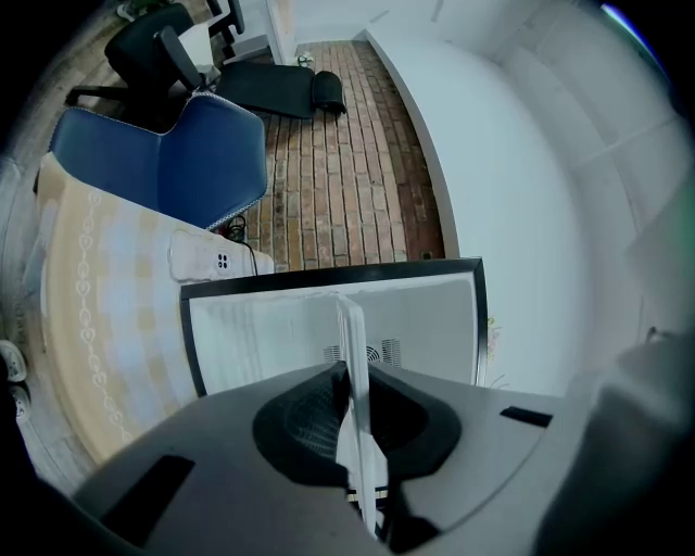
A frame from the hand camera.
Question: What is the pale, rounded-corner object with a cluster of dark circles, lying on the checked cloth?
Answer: A phone in a case

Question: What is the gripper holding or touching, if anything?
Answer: It appears to be holding a thin, flat white object, seen edge-on.

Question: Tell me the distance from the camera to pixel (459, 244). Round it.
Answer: ~52 centimeters.

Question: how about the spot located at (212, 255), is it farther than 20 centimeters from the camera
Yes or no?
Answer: Yes.

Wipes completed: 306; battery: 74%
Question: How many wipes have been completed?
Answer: 306 wipes have been completed.

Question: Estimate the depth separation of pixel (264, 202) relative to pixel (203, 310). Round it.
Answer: ~44 centimeters.

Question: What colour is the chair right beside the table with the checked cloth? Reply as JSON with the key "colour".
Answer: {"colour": "blue"}

